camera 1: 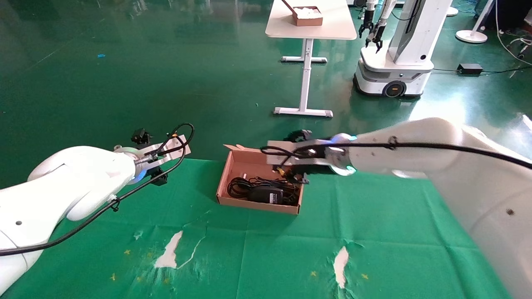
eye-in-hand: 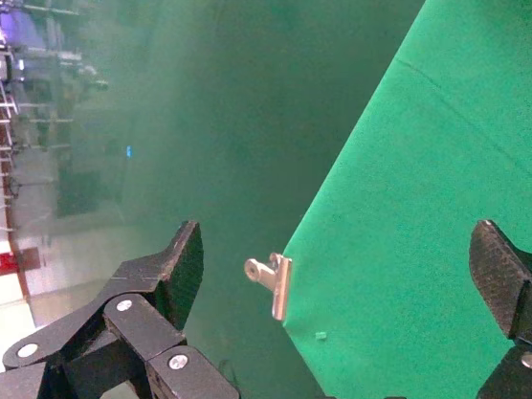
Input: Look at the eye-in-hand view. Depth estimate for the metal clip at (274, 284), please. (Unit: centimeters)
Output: 45.1
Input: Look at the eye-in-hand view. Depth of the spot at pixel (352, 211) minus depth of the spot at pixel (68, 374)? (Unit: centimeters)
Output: 24.9
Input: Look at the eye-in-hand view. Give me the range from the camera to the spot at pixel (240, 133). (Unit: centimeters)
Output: 52.1
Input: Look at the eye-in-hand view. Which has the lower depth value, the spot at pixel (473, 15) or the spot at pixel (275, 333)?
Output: spot at pixel (473, 15)
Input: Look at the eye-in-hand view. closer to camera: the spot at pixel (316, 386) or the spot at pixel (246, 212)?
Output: spot at pixel (316, 386)
